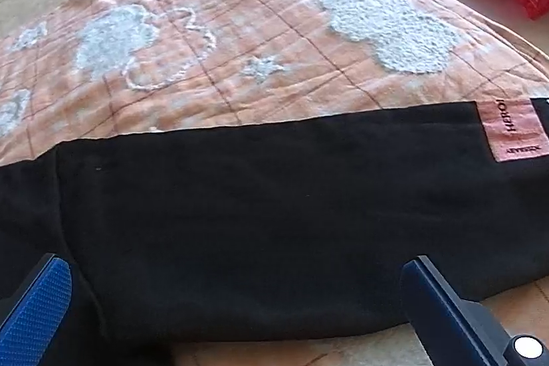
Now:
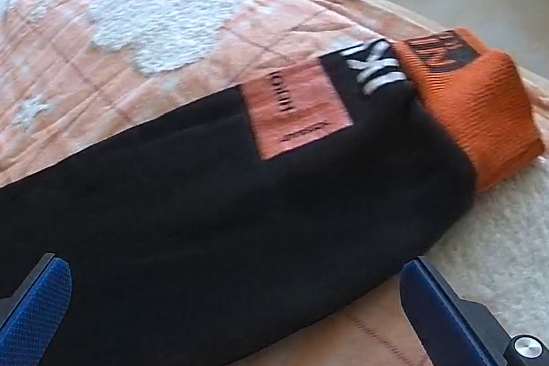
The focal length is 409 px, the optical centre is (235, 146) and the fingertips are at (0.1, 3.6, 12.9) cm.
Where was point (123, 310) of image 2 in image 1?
[380, 250]
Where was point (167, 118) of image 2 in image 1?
[415, 110]
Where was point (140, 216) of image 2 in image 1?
[396, 180]
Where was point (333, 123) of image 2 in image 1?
[542, 148]
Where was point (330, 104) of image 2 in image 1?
[540, 135]
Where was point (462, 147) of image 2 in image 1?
out of view
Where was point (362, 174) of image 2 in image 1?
out of view
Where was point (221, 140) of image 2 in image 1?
[463, 139]
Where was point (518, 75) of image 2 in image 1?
out of view
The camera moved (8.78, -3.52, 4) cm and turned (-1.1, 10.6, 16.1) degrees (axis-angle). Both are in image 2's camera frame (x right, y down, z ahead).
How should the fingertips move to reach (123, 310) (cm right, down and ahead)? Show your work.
Same point in image 1: (380, 250)
Lens distortion: too large to triangulate
Estimated depth ≈ 14.6 cm
Right of the camera ≈ -4.4 cm
Down from the camera ≈ 6.4 cm
From the fingertips = (right, down, depth) - fingertips = (-4.4, 6.4, 14.6) - (0.1, 3.6, 12.9) = (-4.5, 2.8, 1.7) cm
Would closing now pinch that exact spot? no
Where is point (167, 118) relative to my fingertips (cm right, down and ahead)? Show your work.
Same point in image 1: (415, 110)
Lens distortion: too large to triangulate
Estimated depth ≈ 20.2 cm
Right of the camera = (x - centre x) · depth / focal length = (167 - 235) · 20.2 / 409 = -3.4 cm
Down from the camera = (y - centre y) · depth / focal length = (118 - 146) · 20.2 / 409 = -1.4 cm
From the fingertips = (right, down, depth) - fingertips = (-3.4, -1.4, 20.2) - (0.1, 3.6, 12.9) = (-3.5, -5.0, 7.3) cm
Would closing now pinch that exact spot? no
